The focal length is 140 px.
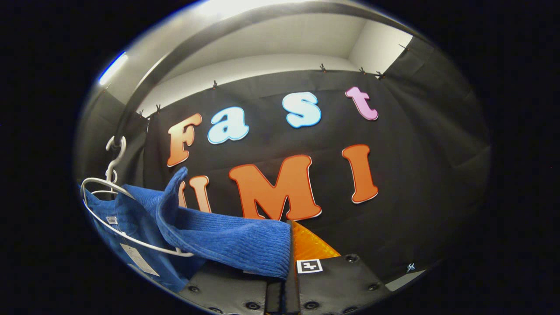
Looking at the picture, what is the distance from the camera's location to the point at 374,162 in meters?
0.571

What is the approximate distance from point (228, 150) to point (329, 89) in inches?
27.80

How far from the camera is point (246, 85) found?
0.771 meters

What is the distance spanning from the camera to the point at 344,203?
0.527m

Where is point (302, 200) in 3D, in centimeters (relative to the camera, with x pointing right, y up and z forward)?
(8.3, -18.1, 54.1)

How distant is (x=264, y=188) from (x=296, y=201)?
0.141m

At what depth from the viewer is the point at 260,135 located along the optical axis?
63.8cm

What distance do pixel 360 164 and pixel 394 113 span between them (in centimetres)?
56.5

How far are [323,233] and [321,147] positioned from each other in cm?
42.8

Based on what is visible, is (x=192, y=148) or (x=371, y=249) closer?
(x=371, y=249)

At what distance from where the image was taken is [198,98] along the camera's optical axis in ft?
2.558

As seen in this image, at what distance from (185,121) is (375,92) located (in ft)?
4.365

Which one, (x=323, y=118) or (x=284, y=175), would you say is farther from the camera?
(x=323, y=118)

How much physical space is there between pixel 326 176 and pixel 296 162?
0.473 feet

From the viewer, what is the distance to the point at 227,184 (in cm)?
57.3

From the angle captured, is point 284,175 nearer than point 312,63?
Yes

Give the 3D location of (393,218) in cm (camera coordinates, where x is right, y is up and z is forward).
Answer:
(57.5, -33.4, 48.6)

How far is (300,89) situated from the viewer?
2.385ft

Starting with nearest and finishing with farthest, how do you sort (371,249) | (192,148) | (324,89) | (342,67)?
(371,249), (192,148), (324,89), (342,67)

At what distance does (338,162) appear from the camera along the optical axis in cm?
57.8

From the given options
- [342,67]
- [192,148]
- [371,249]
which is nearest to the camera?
[371,249]

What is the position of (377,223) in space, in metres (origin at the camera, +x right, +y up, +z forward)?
(0.463, -0.342, 0.486)

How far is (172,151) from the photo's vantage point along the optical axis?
64.7 cm
